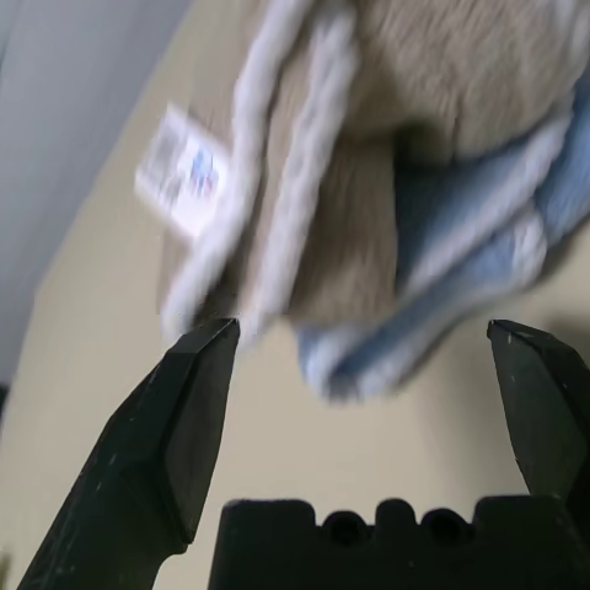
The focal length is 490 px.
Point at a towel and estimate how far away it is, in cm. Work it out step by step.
Position in the image: (468, 240)
Edge pixels: (435, 168), (525, 286)
Size in the image = √((525 − 435)² + (286 − 168)²) = 148 px
Real size ≈ 5.1 cm
Distance from the camera = focal length × real size ÷ size in the image = 490 × 5.1 ÷ 148 = 16.9 cm
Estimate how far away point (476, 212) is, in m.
0.153
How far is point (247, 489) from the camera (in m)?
0.256
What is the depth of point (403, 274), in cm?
16.5
